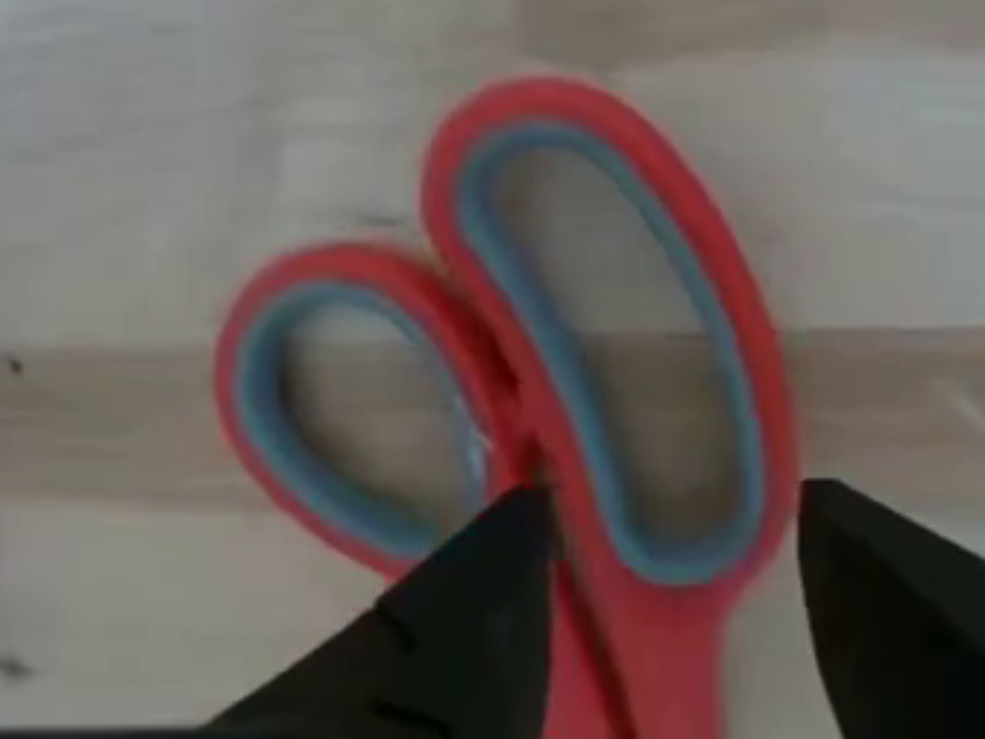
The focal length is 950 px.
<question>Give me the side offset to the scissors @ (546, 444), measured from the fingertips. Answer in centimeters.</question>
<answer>1.5cm to the left</answer>
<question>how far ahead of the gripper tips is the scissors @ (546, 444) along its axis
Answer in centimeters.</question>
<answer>1.9cm</answer>
